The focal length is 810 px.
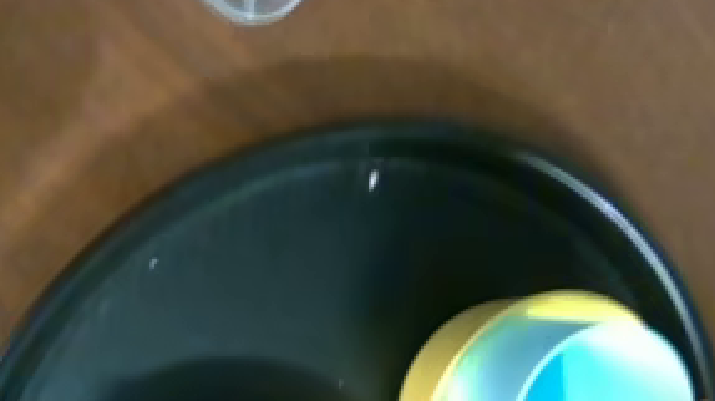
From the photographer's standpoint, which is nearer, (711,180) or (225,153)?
(225,153)

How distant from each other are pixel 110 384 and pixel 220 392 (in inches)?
1.72

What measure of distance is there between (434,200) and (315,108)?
0.213 ft

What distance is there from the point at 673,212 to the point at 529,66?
109 mm

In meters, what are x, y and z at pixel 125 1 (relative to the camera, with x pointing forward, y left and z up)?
(0.299, 0.085, 0.072)

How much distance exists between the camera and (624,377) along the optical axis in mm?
314

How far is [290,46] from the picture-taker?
32.6 centimetres

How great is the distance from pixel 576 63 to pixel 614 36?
0.02 metres

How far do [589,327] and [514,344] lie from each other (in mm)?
26

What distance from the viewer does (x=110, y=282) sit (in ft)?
0.97

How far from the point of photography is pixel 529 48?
371 millimetres

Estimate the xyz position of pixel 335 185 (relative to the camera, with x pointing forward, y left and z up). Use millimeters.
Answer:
(331, 10, 5)

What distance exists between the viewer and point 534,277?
0.37 m

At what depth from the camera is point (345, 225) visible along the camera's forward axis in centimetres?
33.3

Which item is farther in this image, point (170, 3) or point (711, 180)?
point (711, 180)

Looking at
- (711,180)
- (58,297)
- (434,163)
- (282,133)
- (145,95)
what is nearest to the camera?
(58,297)

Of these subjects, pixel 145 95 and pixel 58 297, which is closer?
pixel 58 297

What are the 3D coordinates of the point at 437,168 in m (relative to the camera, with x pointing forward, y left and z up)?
(0.348, -0.033, 0.013)

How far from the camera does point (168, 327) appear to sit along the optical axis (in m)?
0.31

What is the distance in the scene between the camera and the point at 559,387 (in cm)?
34.0

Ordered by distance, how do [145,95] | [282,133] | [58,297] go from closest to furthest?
[58,297] < [145,95] < [282,133]

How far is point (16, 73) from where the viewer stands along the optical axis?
0.28 meters

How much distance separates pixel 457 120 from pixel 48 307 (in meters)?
0.18
